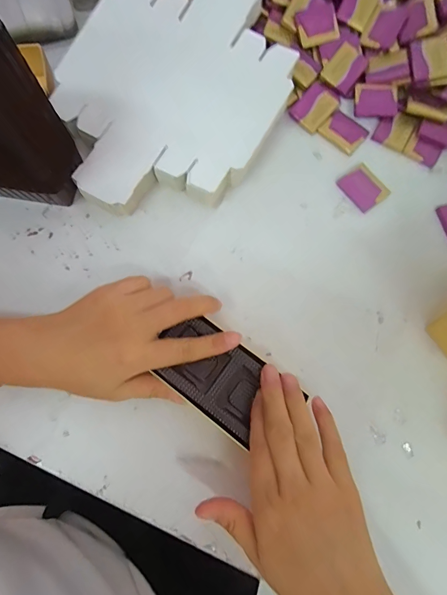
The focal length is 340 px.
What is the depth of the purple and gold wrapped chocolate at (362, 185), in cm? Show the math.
Opposite edges: (346, 173), (377, 204)
Actual size: about 4.1 cm
Size in pixels = sqrt((377 - 346)^2 + (204 - 173)^2) = 44 px
Depth = focal length * actual size / size in pixels = 340 * 4.1 / 44 = 31.7 cm
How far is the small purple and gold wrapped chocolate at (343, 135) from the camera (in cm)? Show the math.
Opposite edges: (327, 119), (360, 145)
Actual size: about 4.0 cm
Size in pixels = sqrt((360 - 327)^2 + (145 - 119)^2) = 42 px
Depth = focal length * actual size / size in pixels = 340 * 4.0 / 42 = 32.4 cm
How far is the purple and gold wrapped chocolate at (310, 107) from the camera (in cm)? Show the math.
Opposite edges: (331, 89), (298, 123)
Actual size: about 4.5 cm
Size in pixels = sqrt((331 - 298)^2 + (123 - 89)^2) = 47 px
Depth = focal length * actual size / size in pixels = 340 * 4.5 / 47 = 32.6 cm
